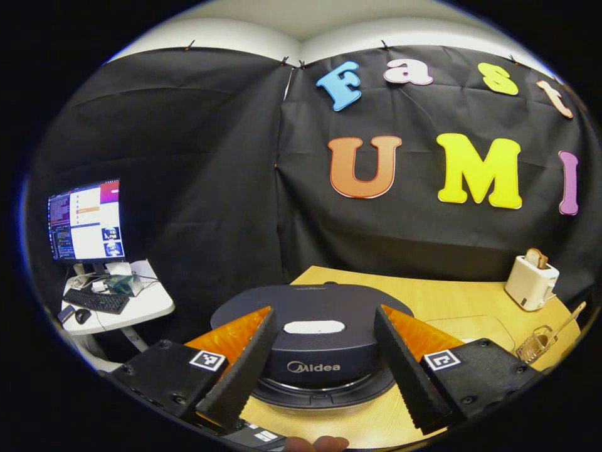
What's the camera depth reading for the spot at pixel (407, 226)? 0.635 metres
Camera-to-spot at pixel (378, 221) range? 0.697 metres
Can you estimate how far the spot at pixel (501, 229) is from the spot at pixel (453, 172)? 0.283 metres
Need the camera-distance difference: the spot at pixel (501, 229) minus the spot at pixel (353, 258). -0.378 metres
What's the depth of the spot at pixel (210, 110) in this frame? 0.682 metres
